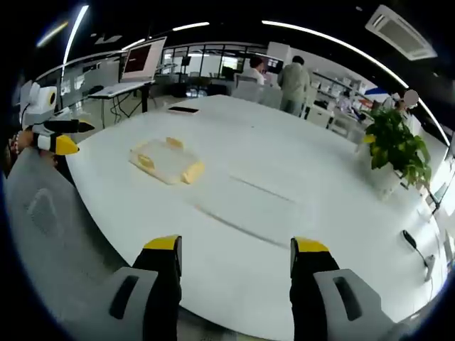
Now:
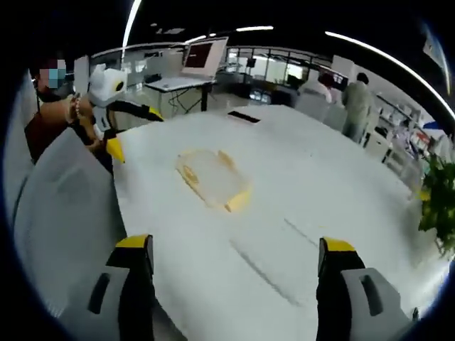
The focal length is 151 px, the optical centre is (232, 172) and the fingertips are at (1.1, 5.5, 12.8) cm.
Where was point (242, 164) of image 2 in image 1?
[190, 145]
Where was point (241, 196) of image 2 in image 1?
[195, 169]
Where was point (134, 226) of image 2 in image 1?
[98, 212]
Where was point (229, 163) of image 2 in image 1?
[178, 146]
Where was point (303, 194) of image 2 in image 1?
[251, 159]
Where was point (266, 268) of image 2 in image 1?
[235, 220]
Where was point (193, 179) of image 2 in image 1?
[150, 165]
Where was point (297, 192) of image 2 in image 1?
[246, 159]
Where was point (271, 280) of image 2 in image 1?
[243, 228]
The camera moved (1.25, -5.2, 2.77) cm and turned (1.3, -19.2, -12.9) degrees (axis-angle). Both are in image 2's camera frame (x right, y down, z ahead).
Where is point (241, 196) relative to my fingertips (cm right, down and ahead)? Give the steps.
Match in image 1: (195, 169)
Lens distortion: small
Without the rotation = (195, 169) rotated by (-1.3, 19.2, 12.9) degrees = (247, 170)
Parallax in y = 170 - 196 = -26 px
Pixels from centre = 170 - 172 = -2 px
Depth = (focal length * move down - pixels from centre * move ahead) / parallax = (151 * (-5.2) - (-2) * 2.77) / (-26) = (-785.2 - (-5.54)) / (-26) = -779.66 / (-26) = 30.0 cm
Right of the camera ≈ 1.7 cm
Down from the camera ≈ 4.9 cm
From the fingertips = (right, down, depth) - fingertips = (1.7, 4.9, 30.0) - (1.1, 5.5, 12.8) = (0.6, -0.6, 17.2) cm
If I closed now, would that point be between the fingertips? no
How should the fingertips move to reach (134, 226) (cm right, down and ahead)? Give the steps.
Match in image 1: (98, 212)
Lens distortion: too large to triangulate
Depth by eye ≈ 20.4 cm
Right of the camera ≈ -16.8 cm
Down from the camera ≈ 9.2 cm
From the fingertips = (right, down, depth) - fingertips = (-16.8, 9.2, 20.4) - (1.1, 5.5, 12.8) = (-17.9, 3.7, 7.6) cm
If I closed now, would that point be between the fingertips? no
